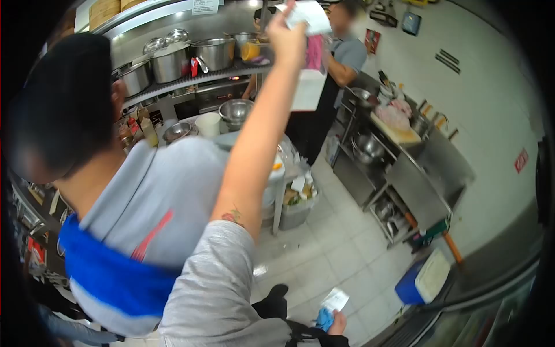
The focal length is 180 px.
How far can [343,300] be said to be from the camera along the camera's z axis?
44.1 cm

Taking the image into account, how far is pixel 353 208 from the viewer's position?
1.605 meters

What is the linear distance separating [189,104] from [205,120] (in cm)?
114.0

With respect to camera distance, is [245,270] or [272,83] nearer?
[245,270]

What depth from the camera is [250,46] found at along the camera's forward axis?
48.1 centimetres

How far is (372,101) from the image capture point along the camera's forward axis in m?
1.205

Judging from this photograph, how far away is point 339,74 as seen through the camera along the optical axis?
33.19 inches

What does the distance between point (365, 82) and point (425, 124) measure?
0.796 meters

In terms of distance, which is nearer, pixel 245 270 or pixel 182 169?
pixel 245 270

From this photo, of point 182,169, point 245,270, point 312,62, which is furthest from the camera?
point 312,62

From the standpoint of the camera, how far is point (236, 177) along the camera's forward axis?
0.256 m

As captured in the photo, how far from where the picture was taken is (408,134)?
109.6 centimetres

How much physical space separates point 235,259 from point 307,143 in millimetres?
1518

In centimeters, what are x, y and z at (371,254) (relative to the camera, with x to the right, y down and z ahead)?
(79.5, 63.2, 129.1)

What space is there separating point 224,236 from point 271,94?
0.685 ft

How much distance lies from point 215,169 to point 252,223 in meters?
0.114

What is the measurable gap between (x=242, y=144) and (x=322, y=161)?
6.248 ft

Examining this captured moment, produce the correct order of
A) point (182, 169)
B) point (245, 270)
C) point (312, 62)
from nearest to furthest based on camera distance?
1. point (245, 270)
2. point (182, 169)
3. point (312, 62)

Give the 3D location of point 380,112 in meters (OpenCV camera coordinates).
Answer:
(0.795, -0.540, 1.146)

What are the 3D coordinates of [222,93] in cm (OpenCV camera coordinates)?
(-64.5, -101.0, 179.8)

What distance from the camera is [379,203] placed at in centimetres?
164.3

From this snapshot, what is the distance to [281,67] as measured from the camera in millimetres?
229
